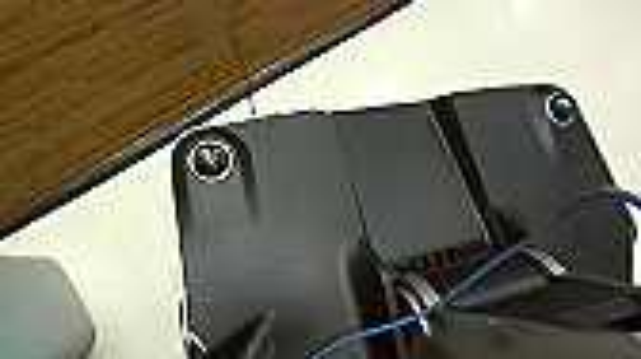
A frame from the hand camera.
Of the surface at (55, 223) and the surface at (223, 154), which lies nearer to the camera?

the surface at (223, 154)

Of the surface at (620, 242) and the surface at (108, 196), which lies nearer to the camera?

the surface at (620, 242)

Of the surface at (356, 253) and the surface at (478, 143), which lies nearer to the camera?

the surface at (356, 253)

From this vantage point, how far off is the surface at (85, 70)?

27.3 in

